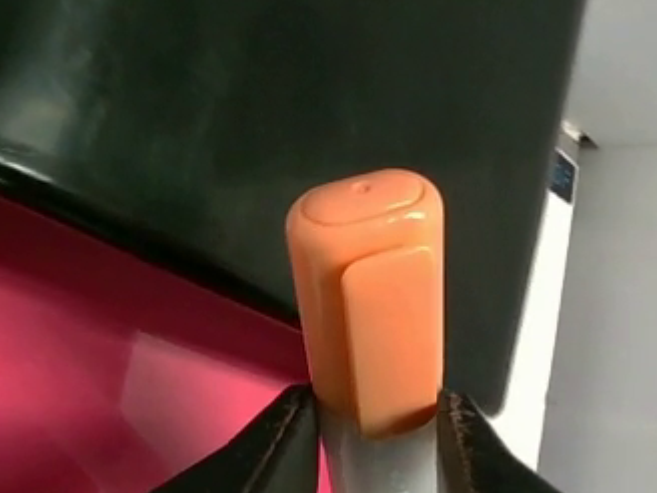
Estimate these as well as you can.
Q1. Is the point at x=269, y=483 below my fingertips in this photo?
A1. Yes.

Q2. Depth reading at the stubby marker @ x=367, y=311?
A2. 12.2 centimetres.

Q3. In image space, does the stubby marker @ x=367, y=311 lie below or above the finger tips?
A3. Above.

